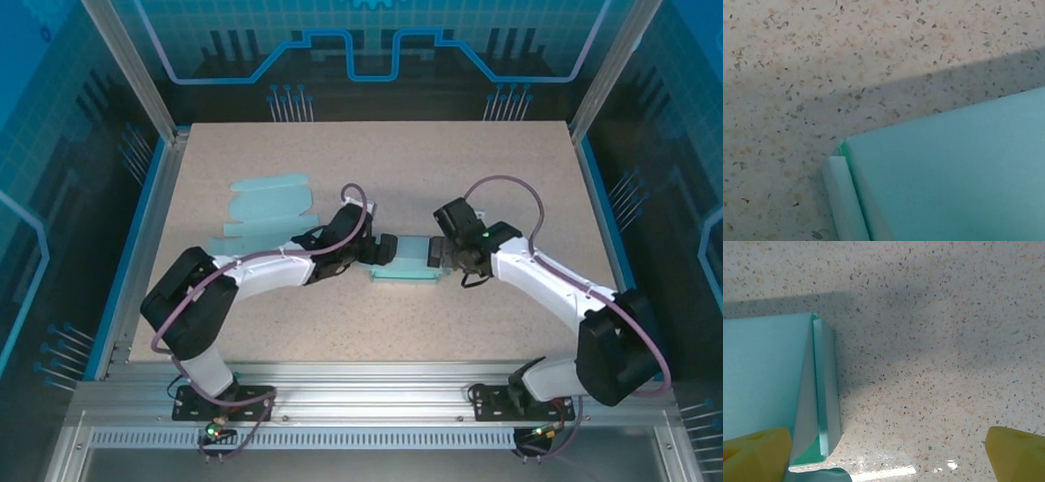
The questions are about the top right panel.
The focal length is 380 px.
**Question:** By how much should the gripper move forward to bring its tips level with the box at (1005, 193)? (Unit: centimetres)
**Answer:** 3.4cm

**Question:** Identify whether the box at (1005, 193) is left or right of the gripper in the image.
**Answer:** Right

